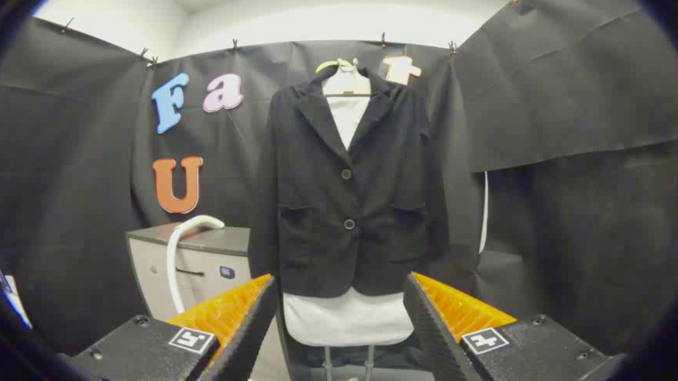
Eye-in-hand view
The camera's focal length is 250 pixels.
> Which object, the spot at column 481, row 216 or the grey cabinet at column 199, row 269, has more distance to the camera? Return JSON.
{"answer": "spot at column 481, row 216"}
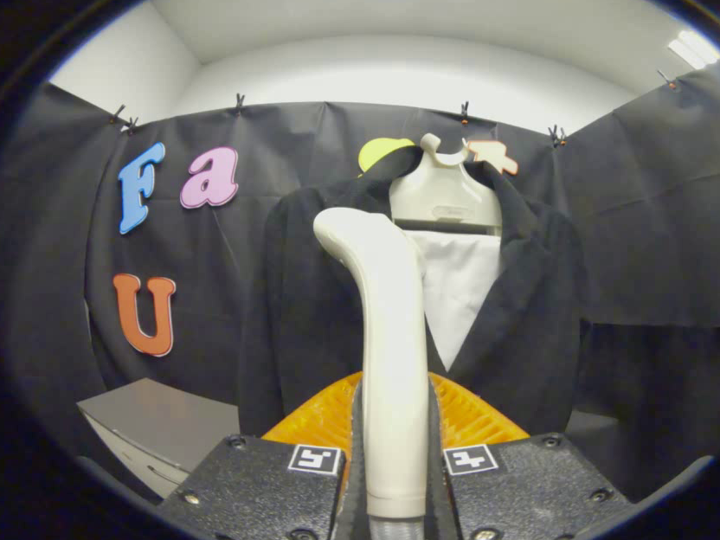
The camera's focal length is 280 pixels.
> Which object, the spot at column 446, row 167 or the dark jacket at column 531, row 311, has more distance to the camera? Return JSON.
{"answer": "spot at column 446, row 167"}
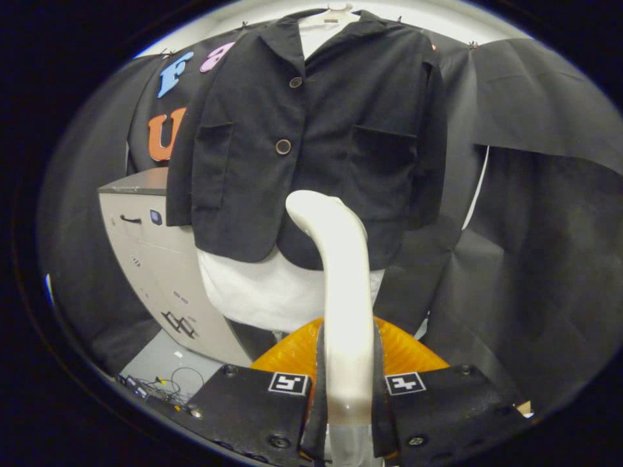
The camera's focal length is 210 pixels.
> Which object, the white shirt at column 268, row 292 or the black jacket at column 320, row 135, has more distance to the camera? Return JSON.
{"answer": "white shirt"}
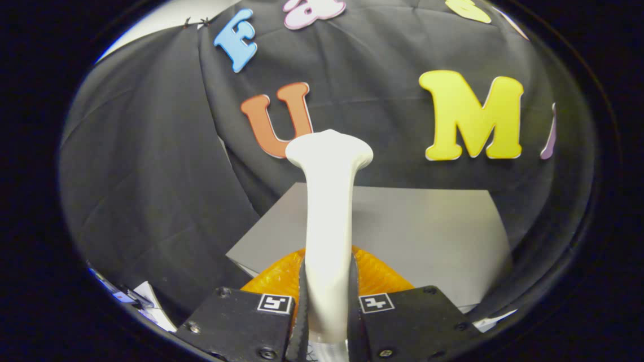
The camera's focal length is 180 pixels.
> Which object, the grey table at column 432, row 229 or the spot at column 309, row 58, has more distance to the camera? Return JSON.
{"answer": "spot at column 309, row 58"}
